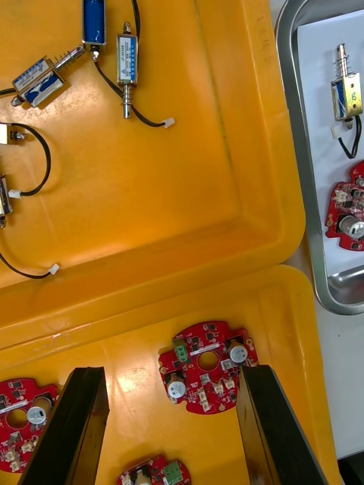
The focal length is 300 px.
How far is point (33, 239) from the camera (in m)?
0.24
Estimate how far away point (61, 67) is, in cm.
20.0
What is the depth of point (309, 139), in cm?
24.4
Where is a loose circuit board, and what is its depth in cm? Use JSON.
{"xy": [205, 367], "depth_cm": 28.1}
